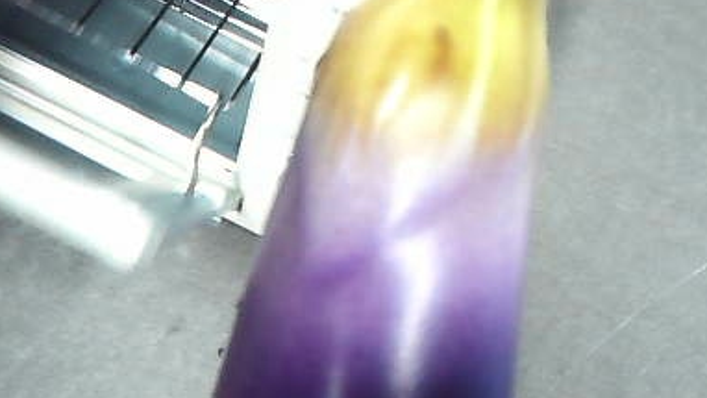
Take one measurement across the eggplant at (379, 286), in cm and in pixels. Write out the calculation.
True size ≈ 3.0 cm
Edges: (253, 274), (520, 300)
Size in the image = √((520 - 253)² + (300 - 274)²) = 268 px
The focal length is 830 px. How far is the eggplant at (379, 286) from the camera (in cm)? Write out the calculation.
Depth = focal length · true size / size in the image = 830 · 3.0 / 268 = 9.3 cm
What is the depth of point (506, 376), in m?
0.10
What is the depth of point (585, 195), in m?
0.50
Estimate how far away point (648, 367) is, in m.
0.46
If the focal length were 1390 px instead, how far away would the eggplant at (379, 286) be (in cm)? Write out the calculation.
Depth = focal length · true size / size in the image = 1390 · 3.0 / 268 = 15.6 cm
